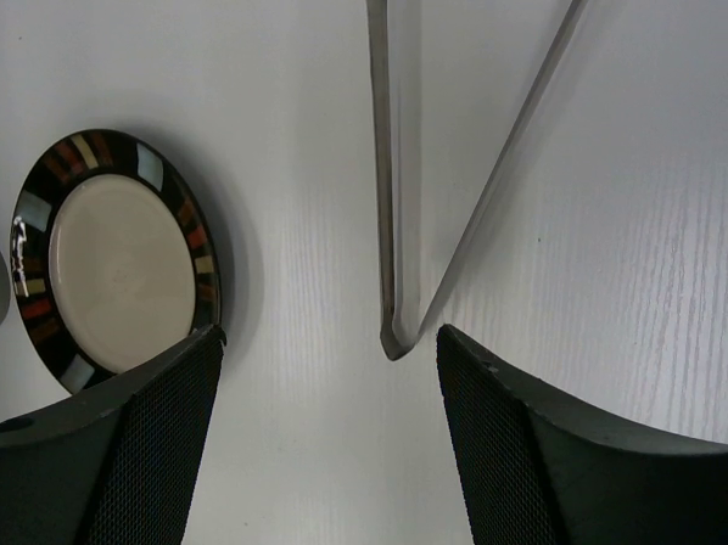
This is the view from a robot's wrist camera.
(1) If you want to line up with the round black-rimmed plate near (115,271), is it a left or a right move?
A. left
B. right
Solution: A.
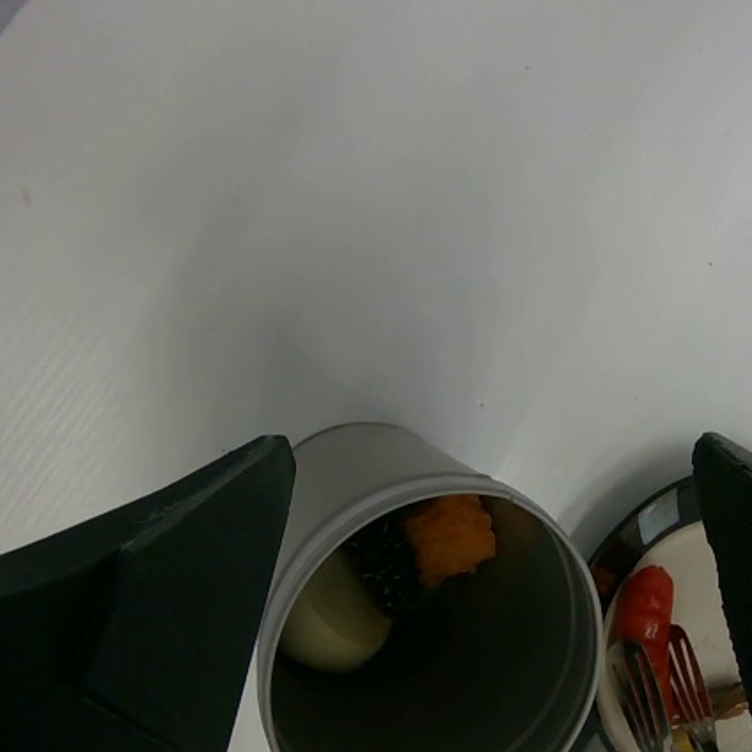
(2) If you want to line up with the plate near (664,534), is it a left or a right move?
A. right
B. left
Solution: A.
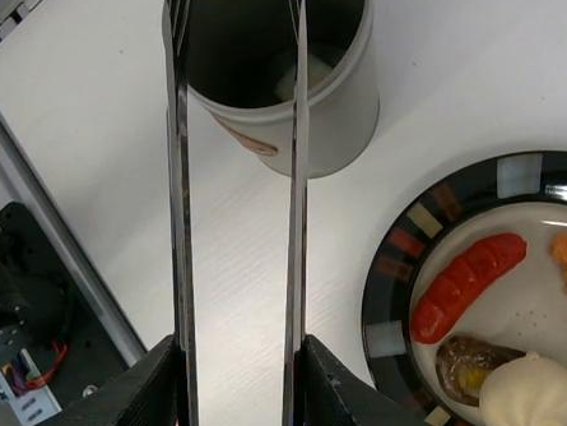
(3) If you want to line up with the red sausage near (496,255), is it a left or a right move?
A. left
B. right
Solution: B.
